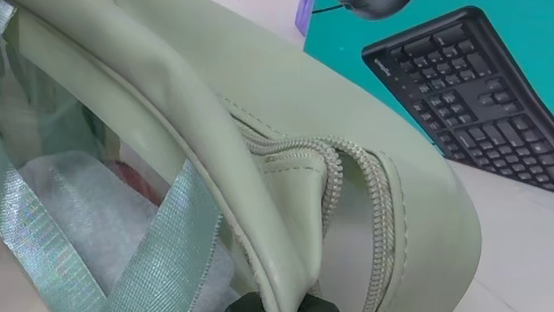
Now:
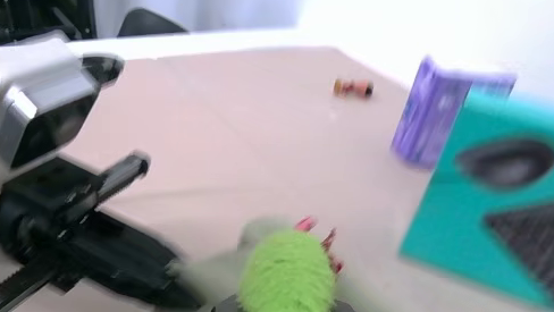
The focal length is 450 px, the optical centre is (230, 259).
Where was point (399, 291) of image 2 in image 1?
hidden
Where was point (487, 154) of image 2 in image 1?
out of view
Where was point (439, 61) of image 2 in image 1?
out of view
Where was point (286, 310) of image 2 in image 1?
moved
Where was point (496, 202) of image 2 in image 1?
[373, 37]
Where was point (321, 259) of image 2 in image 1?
moved
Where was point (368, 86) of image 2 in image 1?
out of view
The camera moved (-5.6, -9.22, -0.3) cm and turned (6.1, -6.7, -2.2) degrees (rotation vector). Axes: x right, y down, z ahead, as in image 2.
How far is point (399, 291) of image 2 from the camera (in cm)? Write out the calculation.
In image 1: hidden, so can't triangulate
Depth ≈ 40.9 cm
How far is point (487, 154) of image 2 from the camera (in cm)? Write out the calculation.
In image 1: out of view, so can't triangulate
Depth ≈ 35.8 cm
